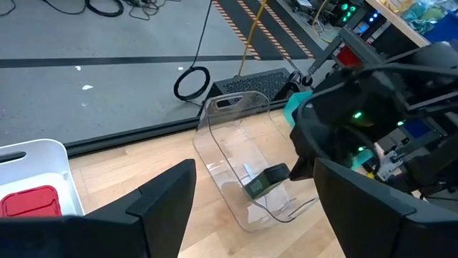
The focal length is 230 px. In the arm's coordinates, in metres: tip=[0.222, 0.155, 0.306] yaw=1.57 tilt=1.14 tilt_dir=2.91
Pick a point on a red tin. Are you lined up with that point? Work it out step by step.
Red tin: pixel (29, 201)
Where the gripper would land, going straight down: below the picture
Error right in the picture ~ -0.141 m
Error up in the picture ~ 0.050 m
Picture right, in the arm's axes = (cos(yaw), sin(yaw)) = (cos(1.57), sin(1.57)) = (0.001, 1.000)
Picture up, in the arm's axes = (-sin(yaw), cos(yaw)) = (-1.000, 0.001)
Move = error right * picture right + error up * picture up = -0.141 * (0.001, 1.000) + 0.050 * (-1.000, 0.001) = (-0.050, -0.141) m
Target = tip + move = (0.222, 0.155) + (-0.050, -0.141) = (0.172, 0.014) m
Distance to move = sqrt((-0.050)**2 + (-0.141)**2) = 0.150 m
Lined up (within 0.02 m)? 0.150 >= 0.02, so no
